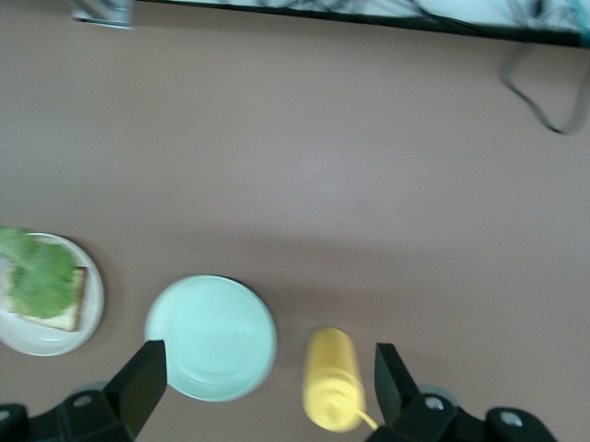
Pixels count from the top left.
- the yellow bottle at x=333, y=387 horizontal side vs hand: right
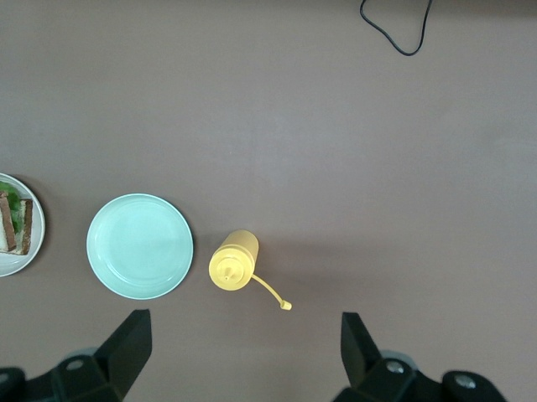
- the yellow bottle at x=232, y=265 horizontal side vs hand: left
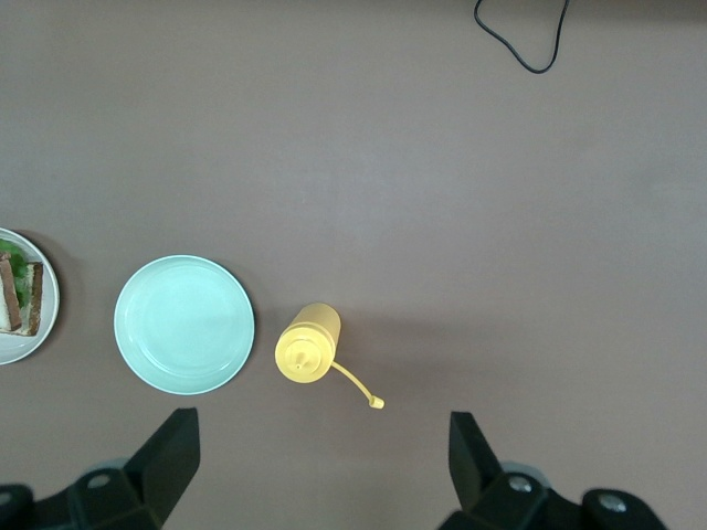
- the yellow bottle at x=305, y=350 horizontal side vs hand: left
